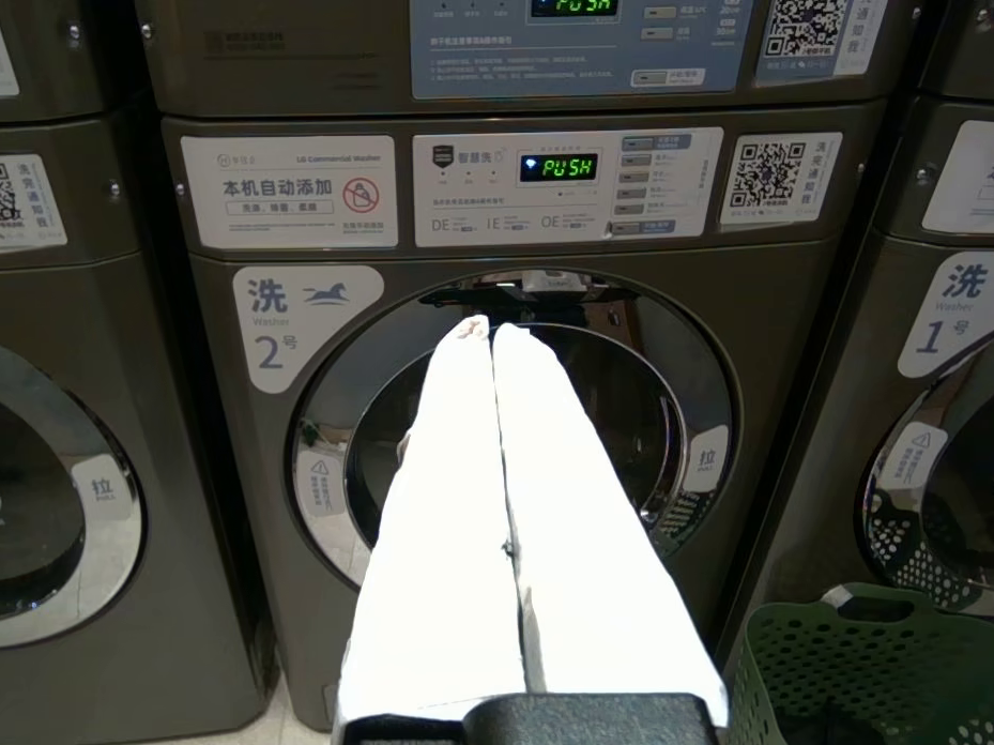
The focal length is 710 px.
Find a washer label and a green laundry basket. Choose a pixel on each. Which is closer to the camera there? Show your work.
Washer label: pixel (290, 191), depth ≈ 63.8 cm
Green laundry basket: pixel (927, 675), depth ≈ 103.8 cm
Depths: 63.8 < 103.8
Closer: washer label
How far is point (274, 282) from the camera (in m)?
0.690
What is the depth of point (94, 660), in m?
1.024
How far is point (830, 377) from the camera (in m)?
0.817
